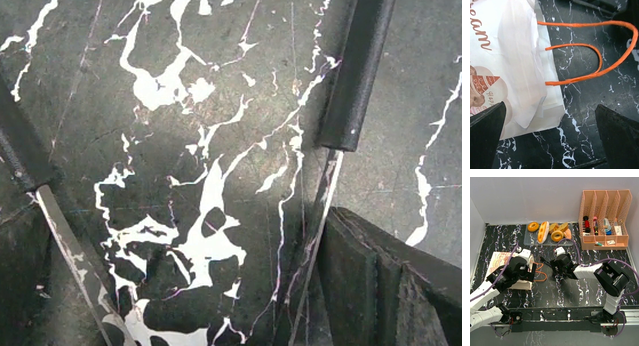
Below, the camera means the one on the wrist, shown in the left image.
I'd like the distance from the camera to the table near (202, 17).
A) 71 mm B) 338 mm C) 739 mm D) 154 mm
D
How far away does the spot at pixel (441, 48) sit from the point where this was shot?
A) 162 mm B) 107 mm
A
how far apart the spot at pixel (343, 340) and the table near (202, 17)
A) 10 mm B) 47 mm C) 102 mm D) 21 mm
C
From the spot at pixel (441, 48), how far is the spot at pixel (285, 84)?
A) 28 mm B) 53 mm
B
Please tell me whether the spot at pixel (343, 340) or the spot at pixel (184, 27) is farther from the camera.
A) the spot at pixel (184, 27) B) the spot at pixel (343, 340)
A
